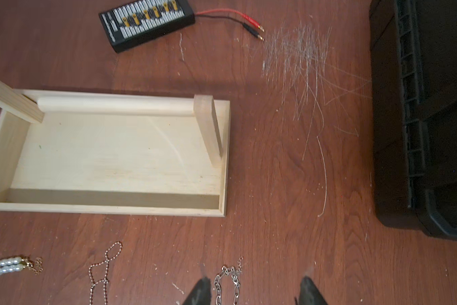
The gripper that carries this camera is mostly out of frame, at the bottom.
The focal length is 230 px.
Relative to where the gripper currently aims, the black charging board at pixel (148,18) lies 18.0cm left and 12.0cm up.
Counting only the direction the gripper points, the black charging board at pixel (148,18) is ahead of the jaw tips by 37.4cm.
